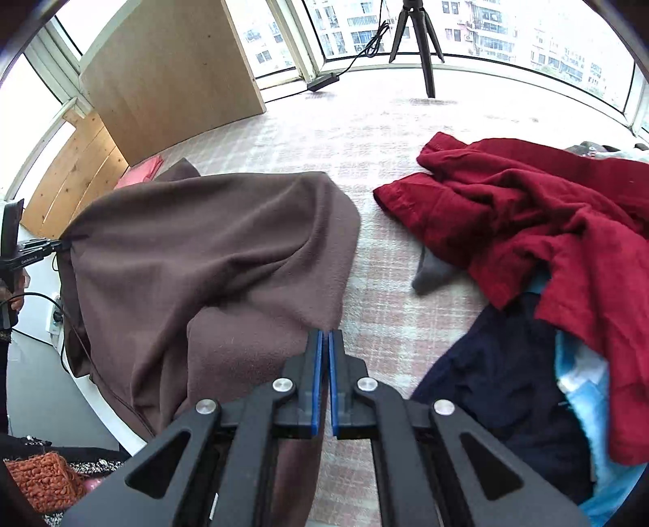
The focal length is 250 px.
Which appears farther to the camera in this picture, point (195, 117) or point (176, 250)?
point (195, 117)

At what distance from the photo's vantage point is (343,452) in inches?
6.23

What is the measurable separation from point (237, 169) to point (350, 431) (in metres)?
0.355

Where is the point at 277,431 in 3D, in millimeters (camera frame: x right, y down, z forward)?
(-15, 52, 67)

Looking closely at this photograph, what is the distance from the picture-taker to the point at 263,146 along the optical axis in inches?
13.23

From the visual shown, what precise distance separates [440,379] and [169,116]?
71.3 centimetres

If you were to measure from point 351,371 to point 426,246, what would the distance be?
0.148m

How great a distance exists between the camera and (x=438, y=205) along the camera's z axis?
0.600 feet

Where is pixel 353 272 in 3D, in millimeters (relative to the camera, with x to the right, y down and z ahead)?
(25, 2, 218)

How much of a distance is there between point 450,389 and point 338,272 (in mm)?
116

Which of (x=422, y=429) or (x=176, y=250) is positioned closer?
(x=422, y=429)

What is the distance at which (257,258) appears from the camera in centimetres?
16.0

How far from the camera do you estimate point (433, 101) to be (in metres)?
0.293

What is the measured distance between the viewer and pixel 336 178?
0.879ft

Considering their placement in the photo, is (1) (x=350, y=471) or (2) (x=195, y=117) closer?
(1) (x=350, y=471)

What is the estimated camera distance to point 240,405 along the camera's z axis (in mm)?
71

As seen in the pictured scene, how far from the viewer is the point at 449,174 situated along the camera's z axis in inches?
7.81
